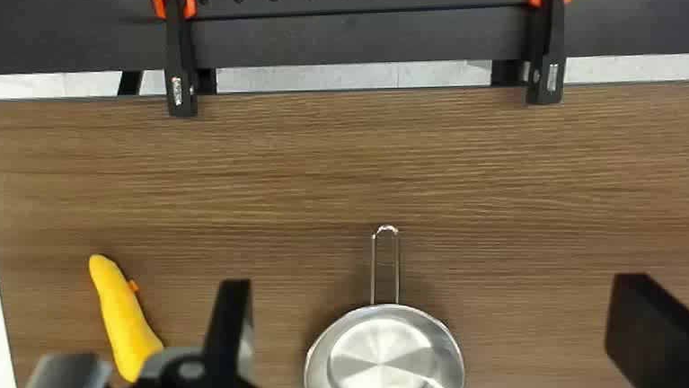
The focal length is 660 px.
What depth would a depth sensor at the camera report for the spot at x=128, y=63? Report lengths in millimetres. I'd say 495 mm.
Work out how far the spot at x=624, y=112 is from the camera's viewpoint. Report lengths in millimetres. About 518 mm.
How far is the spot at x=159, y=197 from where the picture was taken? Report lengths in millimetres. 533 mm from the camera.
